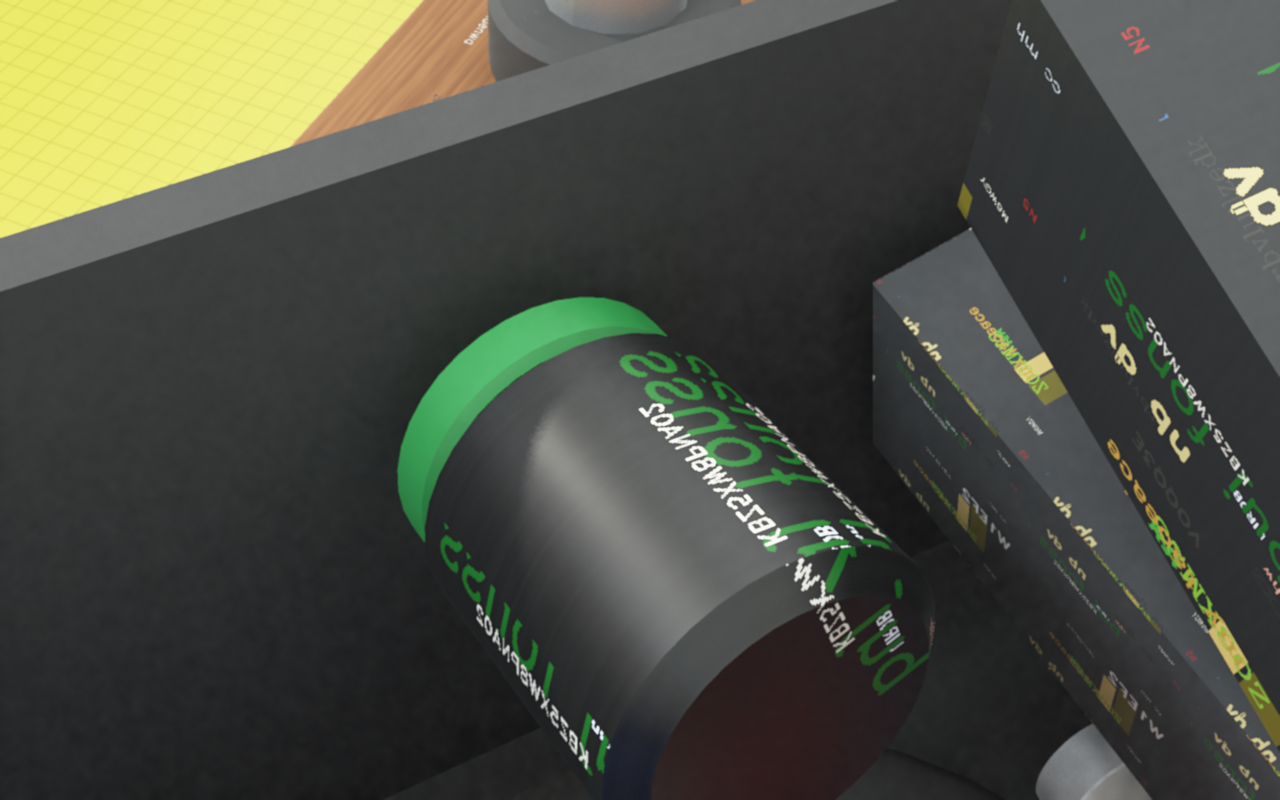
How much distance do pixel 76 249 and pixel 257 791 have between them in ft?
0.613

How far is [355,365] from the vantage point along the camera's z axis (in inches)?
14.95

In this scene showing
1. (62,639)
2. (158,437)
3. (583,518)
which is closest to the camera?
(583,518)

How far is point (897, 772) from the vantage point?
0.492 meters

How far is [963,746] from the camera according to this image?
52.1 cm

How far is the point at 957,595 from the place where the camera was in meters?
0.556

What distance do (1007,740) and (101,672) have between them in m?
0.253

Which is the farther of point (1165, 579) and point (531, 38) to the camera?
point (531, 38)

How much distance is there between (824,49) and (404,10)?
1919mm

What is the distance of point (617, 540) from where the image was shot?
319mm

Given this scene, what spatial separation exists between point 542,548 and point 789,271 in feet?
0.432

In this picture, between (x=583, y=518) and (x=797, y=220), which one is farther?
(x=797, y=220)

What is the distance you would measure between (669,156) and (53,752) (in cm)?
19.0

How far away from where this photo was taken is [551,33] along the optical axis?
68.2 centimetres

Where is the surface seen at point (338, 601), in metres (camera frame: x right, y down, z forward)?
(-0.070, 0.047, 0.431)

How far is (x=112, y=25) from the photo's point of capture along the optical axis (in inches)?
86.41

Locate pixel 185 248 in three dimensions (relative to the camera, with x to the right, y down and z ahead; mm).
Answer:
(-82, -27, 336)

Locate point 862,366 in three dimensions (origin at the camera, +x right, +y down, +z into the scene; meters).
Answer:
(0.057, -0.009, 0.478)

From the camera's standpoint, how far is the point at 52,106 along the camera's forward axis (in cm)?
209.0

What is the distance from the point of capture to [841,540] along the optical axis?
31.5 cm

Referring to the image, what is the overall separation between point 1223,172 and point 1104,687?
0.529 feet

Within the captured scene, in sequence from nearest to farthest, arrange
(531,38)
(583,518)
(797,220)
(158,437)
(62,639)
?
(583,518)
(158,437)
(62,639)
(797,220)
(531,38)
